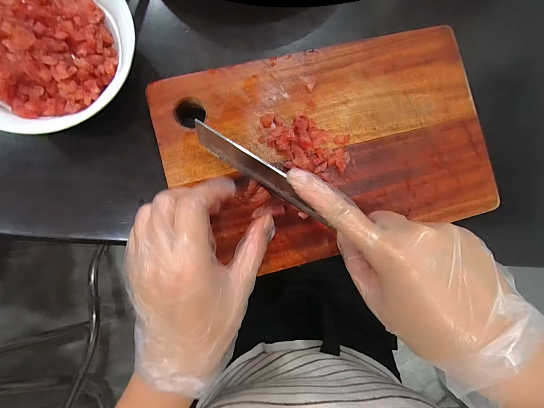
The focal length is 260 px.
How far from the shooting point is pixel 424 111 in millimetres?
251

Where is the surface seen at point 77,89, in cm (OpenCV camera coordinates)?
(-15.0, -8.9, 20.4)

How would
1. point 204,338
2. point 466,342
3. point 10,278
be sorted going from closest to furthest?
point 466,342, point 204,338, point 10,278

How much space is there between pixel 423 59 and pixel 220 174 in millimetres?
221

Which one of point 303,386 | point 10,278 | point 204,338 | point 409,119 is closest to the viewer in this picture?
point 204,338

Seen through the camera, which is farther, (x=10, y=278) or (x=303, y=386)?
(x=10, y=278)

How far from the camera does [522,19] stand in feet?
3.33

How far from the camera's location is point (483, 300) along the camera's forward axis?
0.477 ft

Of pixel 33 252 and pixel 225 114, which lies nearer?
pixel 225 114

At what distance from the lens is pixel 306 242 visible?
0.23m

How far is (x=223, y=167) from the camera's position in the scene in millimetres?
230

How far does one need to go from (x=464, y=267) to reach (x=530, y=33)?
4.497 feet

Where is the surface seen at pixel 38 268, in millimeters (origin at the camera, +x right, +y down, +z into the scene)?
(-883, 243, 995)

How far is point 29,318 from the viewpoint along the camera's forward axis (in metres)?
1.00

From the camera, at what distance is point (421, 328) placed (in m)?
0.15

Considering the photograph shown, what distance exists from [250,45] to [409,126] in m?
0.17

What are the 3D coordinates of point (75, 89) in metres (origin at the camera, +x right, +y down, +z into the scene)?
(-0.151, -0.088, 0.203)

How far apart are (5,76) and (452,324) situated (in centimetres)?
34.2

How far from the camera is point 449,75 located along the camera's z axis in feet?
0.83

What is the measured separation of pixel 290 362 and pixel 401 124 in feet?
0.85

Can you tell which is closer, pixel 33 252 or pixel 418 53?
pixel 418 53

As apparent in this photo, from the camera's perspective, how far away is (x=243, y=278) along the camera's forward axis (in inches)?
7.59

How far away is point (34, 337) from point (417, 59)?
1.38 meters
